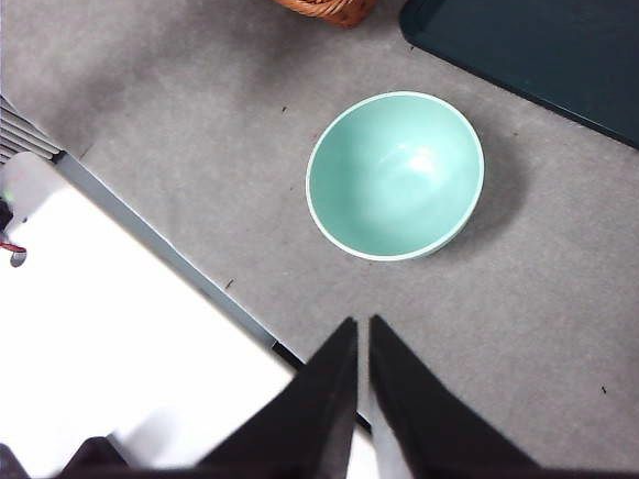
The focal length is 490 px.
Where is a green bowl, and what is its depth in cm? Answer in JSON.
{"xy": [394, 177], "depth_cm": 37.8}
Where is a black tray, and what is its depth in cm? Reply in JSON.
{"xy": [592, 34], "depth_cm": 36.8}
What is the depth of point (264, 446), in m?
0.071
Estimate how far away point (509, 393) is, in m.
0.313
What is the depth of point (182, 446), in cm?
36.4
